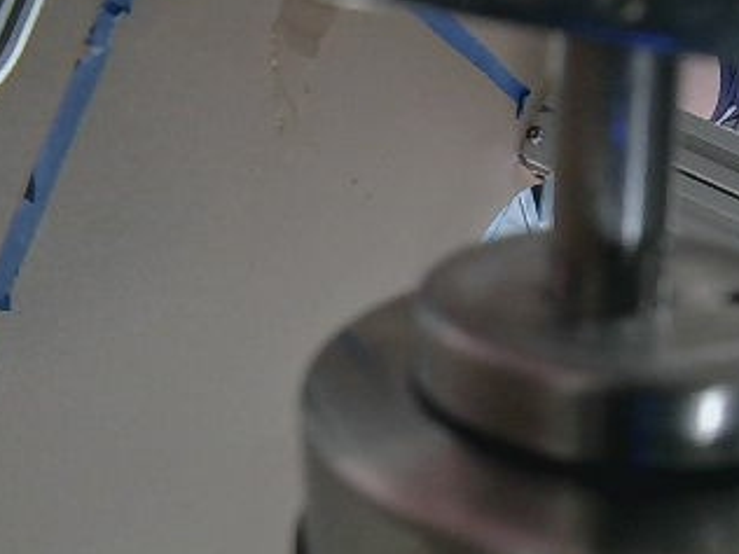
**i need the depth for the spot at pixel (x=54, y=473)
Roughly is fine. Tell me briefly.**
Approximately 0.35 meters.

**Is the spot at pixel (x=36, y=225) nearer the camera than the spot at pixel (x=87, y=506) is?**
Yep.

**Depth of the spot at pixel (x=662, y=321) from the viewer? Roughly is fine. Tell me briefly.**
0.16 meters from the camera.

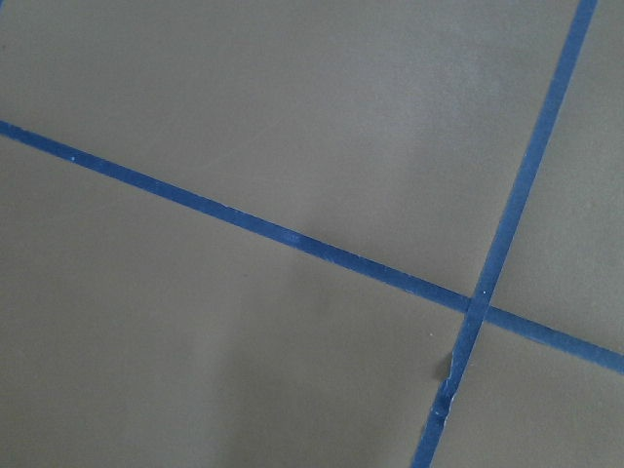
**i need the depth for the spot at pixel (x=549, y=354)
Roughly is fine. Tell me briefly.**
Approximately 0.26 meters.

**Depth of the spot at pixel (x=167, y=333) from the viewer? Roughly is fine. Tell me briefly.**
0.29 meters from the camera.

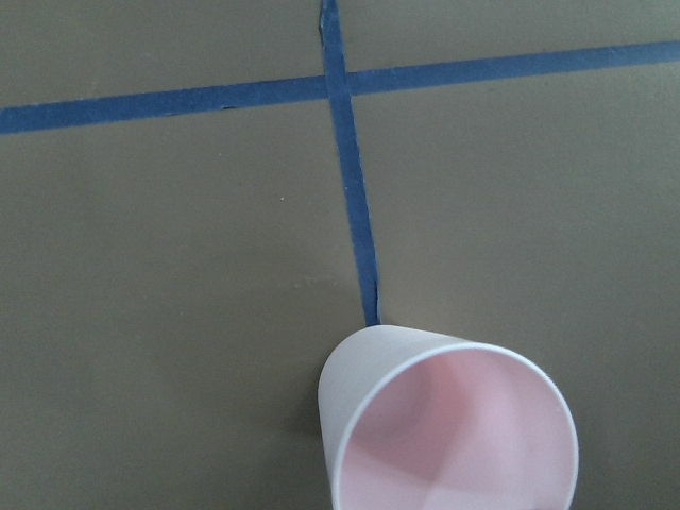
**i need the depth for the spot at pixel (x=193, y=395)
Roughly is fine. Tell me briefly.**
Approximately 0.21 meters.

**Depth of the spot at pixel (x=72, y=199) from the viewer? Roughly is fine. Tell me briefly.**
0.19 meters from the camera.

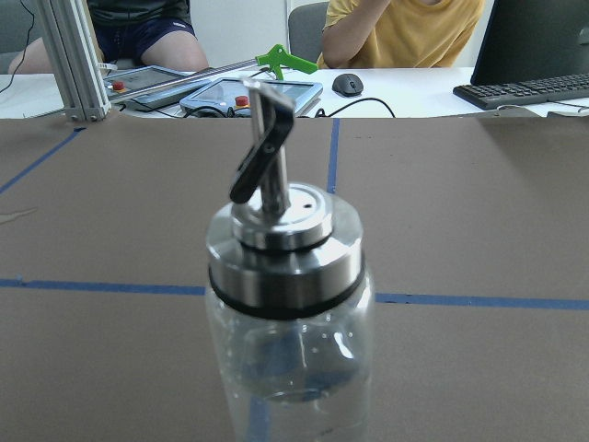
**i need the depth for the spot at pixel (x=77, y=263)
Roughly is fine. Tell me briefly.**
Approximately 0.39 meters.

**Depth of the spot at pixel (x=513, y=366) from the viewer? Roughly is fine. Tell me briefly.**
0.28 meters from the camera.

